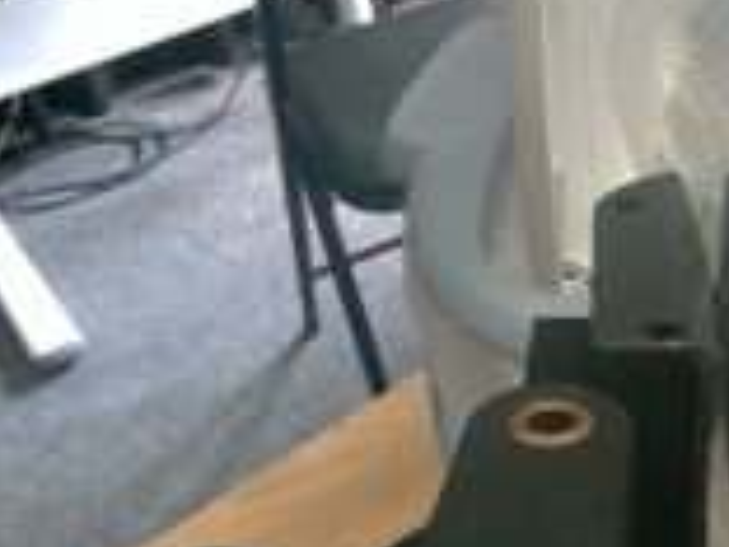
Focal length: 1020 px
estimated depth of the surface at 63,259: 182 centimeters
the surface at 324,296 z distance from camera: 158 centimeters
depth of the surface at 380,324: 147 centimeters
3D distance between the surface at 7,460 and the surface at 380,324: 51 centimeters
excess range of the surface at 161,119 relative to the surface at 7,460: 65 centimeters
